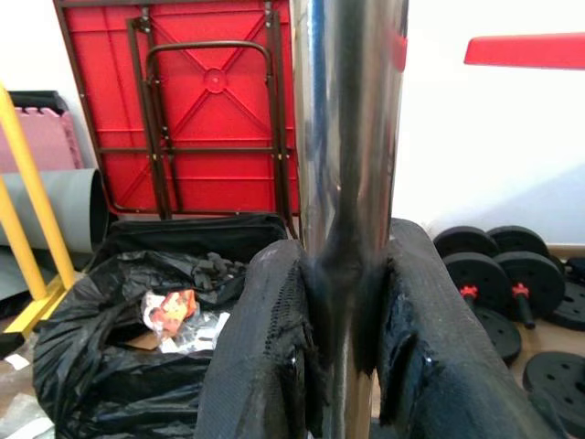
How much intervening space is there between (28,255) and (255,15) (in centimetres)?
91.1

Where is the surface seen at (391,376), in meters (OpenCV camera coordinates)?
(0.018, 0.029, 0.066)

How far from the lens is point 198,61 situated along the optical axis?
3.444 feet

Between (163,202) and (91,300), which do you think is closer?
(91,300)

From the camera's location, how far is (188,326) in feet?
2.751

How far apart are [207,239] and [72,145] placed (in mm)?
631

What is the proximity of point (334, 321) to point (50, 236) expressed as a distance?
47.07 inches

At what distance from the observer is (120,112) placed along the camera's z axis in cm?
113.9

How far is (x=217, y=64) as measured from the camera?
1048 mm

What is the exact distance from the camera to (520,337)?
878mm

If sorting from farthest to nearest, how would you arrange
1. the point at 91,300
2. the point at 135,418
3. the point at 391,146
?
the point at 91,300 > the point at 135,418 > the point at 391,146

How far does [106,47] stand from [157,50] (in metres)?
0.168

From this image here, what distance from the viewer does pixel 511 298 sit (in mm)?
956

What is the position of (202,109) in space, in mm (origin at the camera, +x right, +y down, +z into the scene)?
(-267, -316, 1106)

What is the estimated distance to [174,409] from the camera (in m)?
0.674

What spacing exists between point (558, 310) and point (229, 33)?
1.162m

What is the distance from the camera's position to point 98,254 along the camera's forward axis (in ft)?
2.958

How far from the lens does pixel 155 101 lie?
1077 mm

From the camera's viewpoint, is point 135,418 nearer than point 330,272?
No

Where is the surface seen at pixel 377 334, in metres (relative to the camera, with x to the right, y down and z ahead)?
(0.017, 0.024, 0.076)

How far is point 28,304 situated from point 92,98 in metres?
0.652

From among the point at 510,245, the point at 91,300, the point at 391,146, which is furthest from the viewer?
the point at 510,245

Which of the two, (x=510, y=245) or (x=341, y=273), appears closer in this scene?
(x=341, y=273)
